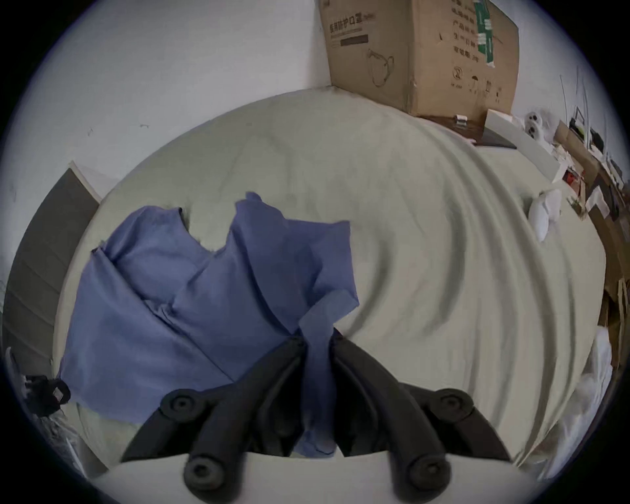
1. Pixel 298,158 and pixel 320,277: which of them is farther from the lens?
pixel 298,158
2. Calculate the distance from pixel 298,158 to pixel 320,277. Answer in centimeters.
18
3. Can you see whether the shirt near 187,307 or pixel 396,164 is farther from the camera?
pixel 396,164
